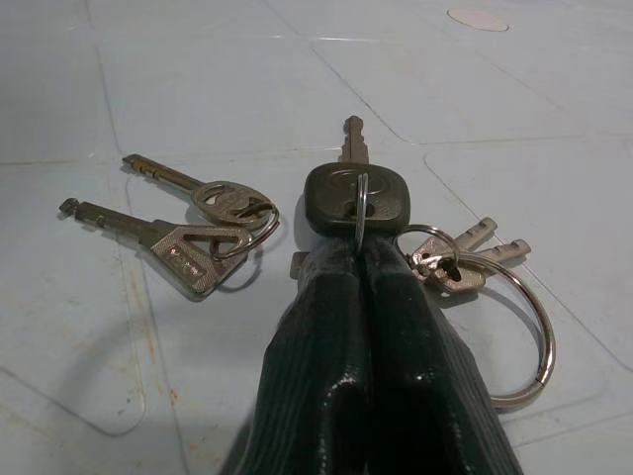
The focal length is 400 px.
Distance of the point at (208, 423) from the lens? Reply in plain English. Depth: 8.0 centimeters.
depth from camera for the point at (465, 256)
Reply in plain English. Close to 11.3 centimeters.
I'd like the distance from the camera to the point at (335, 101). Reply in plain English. Maybe 18.2 centimeters.
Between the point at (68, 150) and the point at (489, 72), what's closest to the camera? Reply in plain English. That would be the point at (68, 150).
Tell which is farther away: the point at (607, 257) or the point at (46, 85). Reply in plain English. The point at (46, 85) is more distant.
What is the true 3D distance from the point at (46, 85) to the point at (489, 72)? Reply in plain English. About 22.1 centimeters.
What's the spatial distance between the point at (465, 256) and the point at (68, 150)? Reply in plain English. My estimate is 12.9 centimeters.
